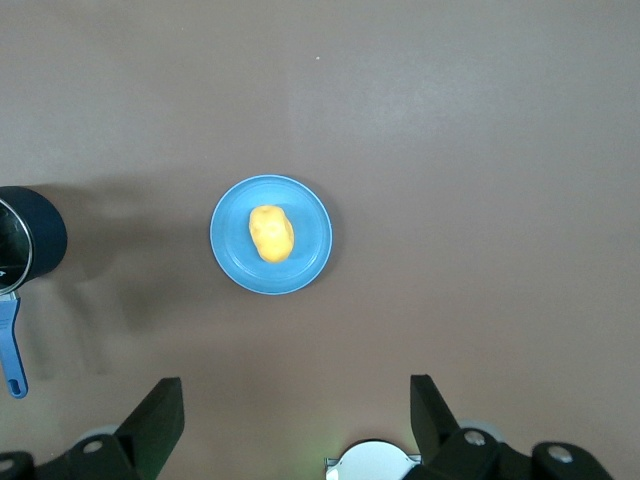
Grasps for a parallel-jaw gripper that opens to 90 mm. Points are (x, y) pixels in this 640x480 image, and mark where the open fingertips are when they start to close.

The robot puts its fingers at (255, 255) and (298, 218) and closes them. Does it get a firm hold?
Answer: Yes

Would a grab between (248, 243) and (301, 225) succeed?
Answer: Yes

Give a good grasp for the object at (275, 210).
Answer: [[249, 240], [297, 223]]

